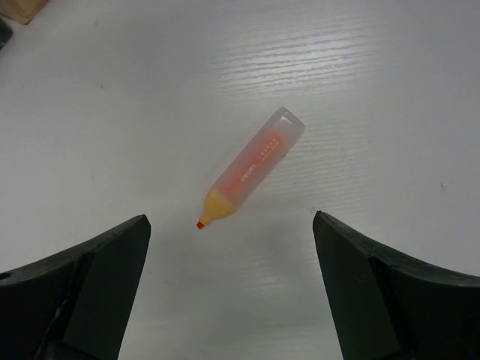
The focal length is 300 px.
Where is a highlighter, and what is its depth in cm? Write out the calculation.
Pixel: (282, 130)
Opposite edges: (198, 227), (294, 116)
Size in the image = sqrt((294 - 198)^2 + (227 - 116)^2) = 147 px
True size ≈ 10.5 cm
Distance from the camera = focal length * true size / size in the image = 300 * 10.5 / 147 = 21.4 cm
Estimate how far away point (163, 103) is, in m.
0.214
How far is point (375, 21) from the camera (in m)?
0.200
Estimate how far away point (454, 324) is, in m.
0.054
